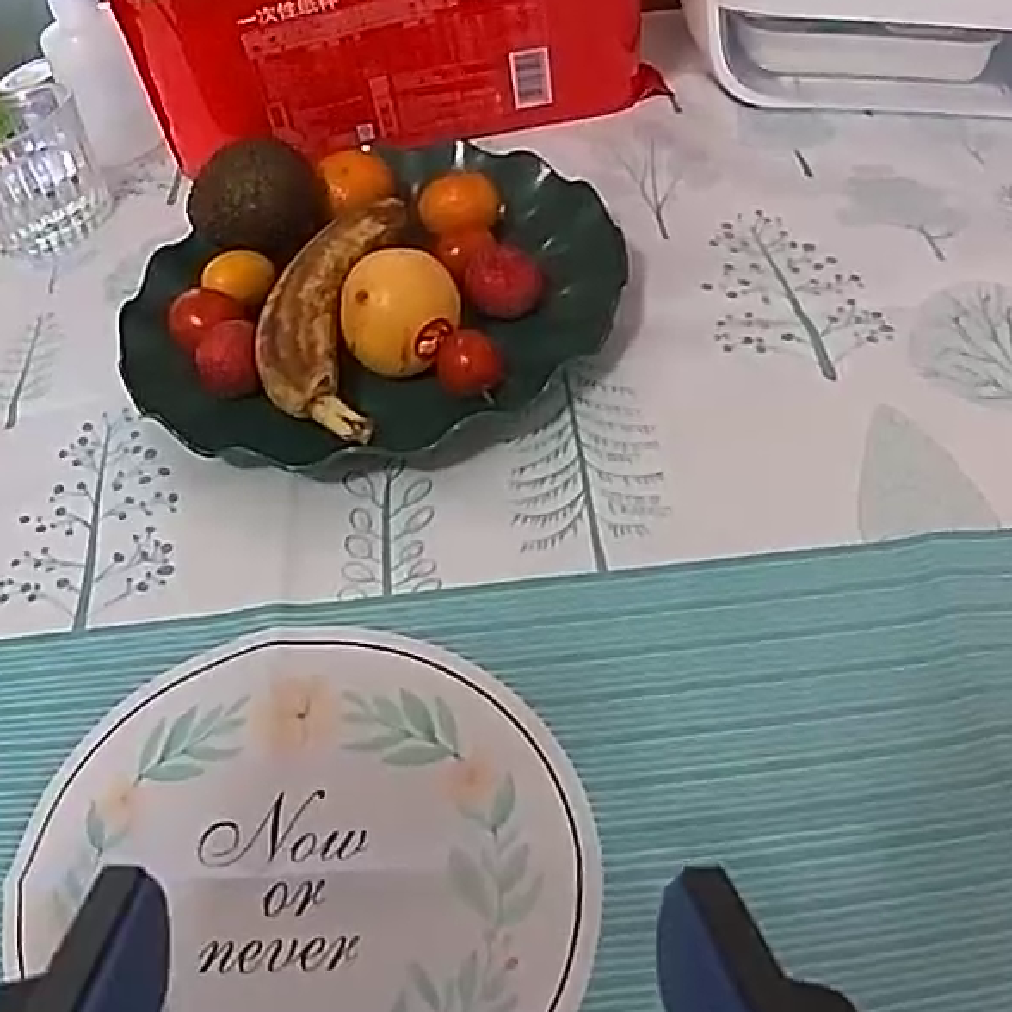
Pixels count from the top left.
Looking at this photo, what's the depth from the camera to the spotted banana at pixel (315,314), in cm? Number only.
44.4
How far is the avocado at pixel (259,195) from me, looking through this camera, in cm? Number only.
48.2
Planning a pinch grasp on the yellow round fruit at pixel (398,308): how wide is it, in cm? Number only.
5.0
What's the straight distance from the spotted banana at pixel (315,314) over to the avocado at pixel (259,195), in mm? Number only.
90
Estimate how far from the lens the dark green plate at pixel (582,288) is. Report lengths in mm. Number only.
456
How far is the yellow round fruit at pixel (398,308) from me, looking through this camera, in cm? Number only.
42.2
